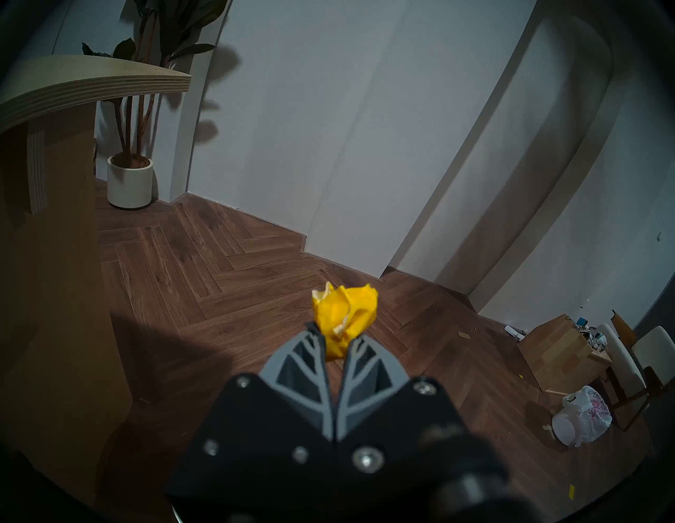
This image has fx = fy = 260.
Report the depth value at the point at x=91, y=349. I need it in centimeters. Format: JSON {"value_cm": 34.0}
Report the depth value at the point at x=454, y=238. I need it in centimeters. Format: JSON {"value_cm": 164.0}
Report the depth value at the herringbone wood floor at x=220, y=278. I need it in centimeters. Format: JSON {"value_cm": 104.6}
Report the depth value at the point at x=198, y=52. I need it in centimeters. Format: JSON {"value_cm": 91.7}
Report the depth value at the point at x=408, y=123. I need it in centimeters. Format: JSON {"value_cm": 111.3}
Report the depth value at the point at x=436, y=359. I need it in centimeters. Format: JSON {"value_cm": 117.6}
